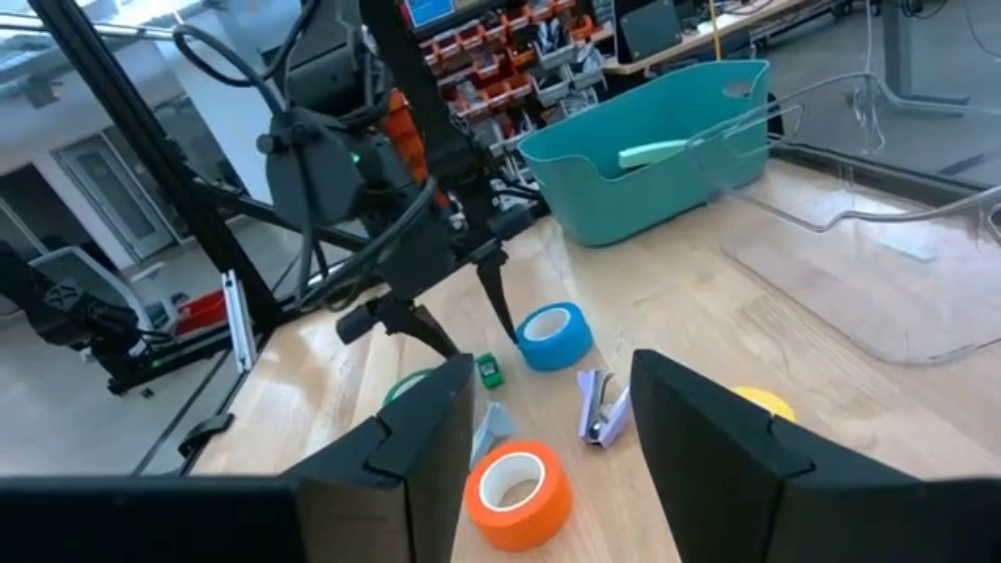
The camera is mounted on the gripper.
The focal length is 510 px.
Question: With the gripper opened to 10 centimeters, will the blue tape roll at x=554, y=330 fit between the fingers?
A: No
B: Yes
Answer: B

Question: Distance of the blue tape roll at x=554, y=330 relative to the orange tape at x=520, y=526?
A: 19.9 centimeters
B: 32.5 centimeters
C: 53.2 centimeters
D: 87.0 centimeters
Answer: A

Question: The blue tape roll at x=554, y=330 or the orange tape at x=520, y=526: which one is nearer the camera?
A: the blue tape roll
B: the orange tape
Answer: B

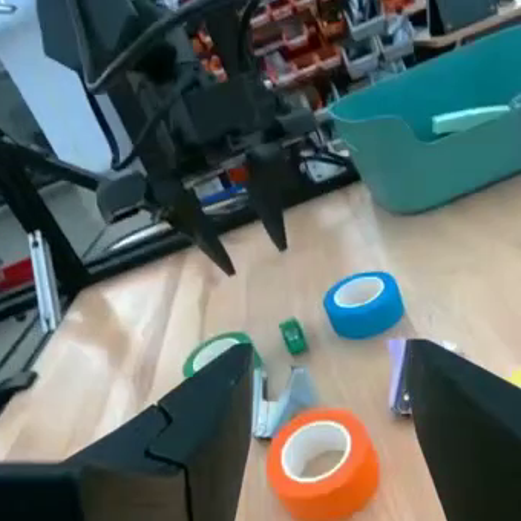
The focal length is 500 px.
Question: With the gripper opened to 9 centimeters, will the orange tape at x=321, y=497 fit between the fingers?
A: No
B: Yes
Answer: B

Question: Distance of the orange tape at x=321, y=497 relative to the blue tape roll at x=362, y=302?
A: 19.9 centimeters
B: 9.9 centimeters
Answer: A

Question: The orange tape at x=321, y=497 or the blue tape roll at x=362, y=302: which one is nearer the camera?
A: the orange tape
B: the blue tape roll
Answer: A

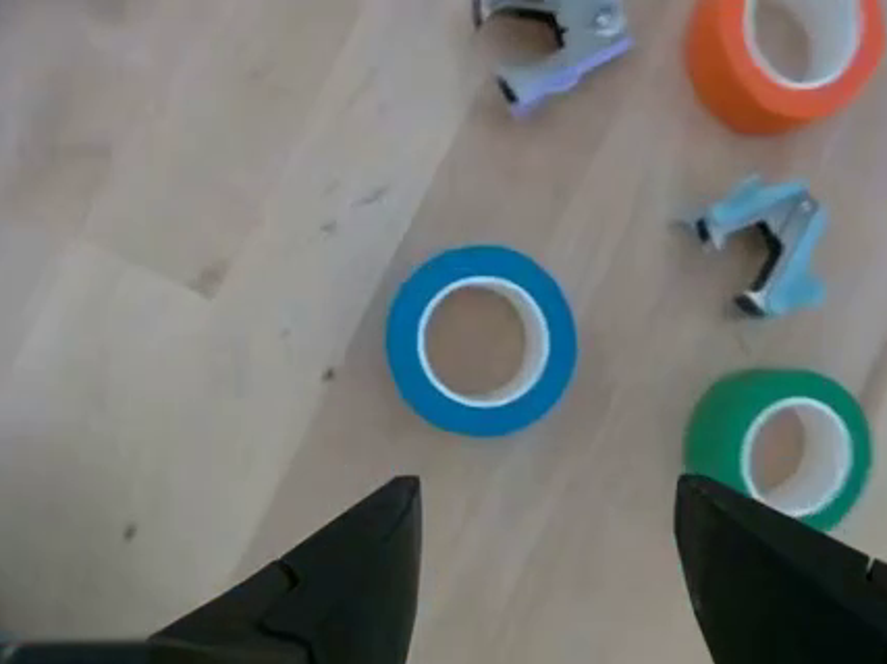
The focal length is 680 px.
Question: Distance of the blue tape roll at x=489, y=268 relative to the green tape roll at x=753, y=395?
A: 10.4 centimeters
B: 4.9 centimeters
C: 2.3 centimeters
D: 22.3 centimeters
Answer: A

